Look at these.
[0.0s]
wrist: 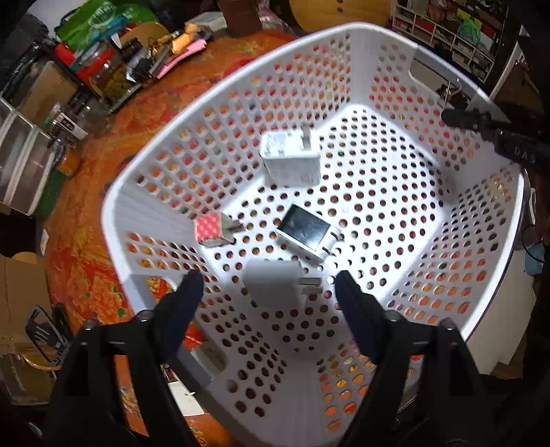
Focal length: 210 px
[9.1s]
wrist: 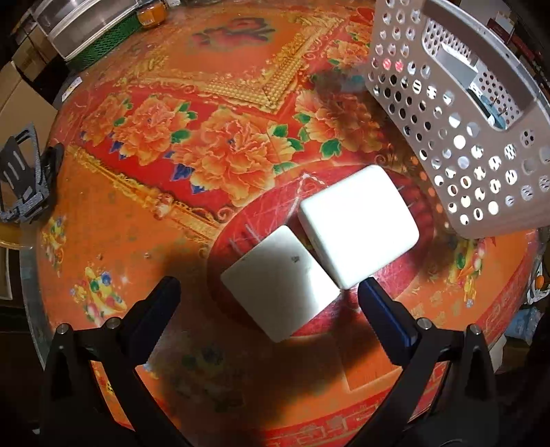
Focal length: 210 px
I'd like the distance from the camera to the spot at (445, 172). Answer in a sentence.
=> Looking through the camera, the spot at (445, 172) is about 105 millimetres away.
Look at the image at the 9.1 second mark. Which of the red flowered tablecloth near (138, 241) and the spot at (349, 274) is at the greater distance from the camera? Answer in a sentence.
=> Comparing the red flowered tablecloth near (138, 241) with the spot at (349, 274), the object at greater depth is the red flowered tablecloth near (138, 241).
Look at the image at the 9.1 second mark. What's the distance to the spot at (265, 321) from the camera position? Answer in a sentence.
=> The distance between the lens and the spot at (265, 321) is 100 millimetres.
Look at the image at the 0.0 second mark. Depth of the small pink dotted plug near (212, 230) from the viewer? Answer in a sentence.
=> The picture puts the small pink dotted plug near (212, 230) at a depth of 191 millimetres.
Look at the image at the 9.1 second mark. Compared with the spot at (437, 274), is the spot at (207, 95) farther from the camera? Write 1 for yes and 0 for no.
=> 1
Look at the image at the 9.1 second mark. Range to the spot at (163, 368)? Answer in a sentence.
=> The camera sees the spot at (163, 368) at a depth of 118 millimetres.
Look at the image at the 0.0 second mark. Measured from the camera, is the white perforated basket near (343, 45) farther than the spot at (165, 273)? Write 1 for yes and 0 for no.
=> 1
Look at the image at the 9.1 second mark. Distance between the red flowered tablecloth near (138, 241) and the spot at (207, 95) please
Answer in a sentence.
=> Measured point to point, the red flowered tablecloth near (138, 241) and the spot at (207, 95) are 150 millimetres apart.
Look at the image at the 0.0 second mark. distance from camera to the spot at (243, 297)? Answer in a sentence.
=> The estimated depth of the spot at (243, 297) from the camera is 194 millimetres.
